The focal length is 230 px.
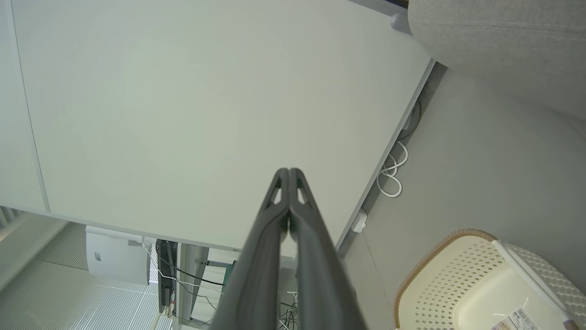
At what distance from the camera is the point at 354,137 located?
29.89 inches

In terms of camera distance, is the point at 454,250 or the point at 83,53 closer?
the point at 454,250

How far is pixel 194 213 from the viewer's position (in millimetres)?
869

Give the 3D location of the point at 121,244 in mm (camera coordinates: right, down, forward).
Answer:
(-813, 390, 1042)

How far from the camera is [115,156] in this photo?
2.420 ft

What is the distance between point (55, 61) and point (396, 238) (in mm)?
1159

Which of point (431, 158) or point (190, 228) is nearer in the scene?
point (431, 158)

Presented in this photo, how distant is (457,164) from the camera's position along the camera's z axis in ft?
1.924

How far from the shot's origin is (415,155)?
75.2 centimetres

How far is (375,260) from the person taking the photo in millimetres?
837

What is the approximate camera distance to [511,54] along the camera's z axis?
20.2 cm

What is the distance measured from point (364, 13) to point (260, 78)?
330mm

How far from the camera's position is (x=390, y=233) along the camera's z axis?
788 millimetres

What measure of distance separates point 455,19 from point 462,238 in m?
0.344

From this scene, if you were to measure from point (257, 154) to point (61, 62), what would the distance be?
2.002 ft

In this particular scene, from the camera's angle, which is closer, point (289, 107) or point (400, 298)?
point (400, 298)

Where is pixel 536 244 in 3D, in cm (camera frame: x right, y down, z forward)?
(44.7, 14.9, 38.1)

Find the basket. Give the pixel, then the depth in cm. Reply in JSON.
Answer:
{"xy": [449, 284], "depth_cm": 46.1}
